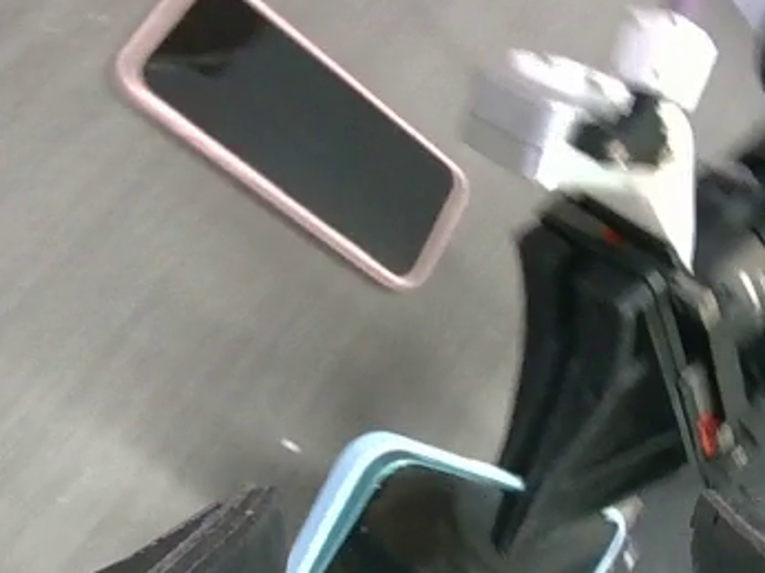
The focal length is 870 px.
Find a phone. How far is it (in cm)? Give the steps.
Pixel: (217, 65)
Edges: (151, 15), (443, 249)
Size in the image = √((443 - 151)² + (249 - 15)²) = 374 px
Physical size ≈ 17.1 cm
Distance = focal length · physical size / size in the image = 870 · 17.1 / 374 = 39.8 cm
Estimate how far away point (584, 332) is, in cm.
28.9
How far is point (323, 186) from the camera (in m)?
0.42
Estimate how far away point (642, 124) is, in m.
0.24
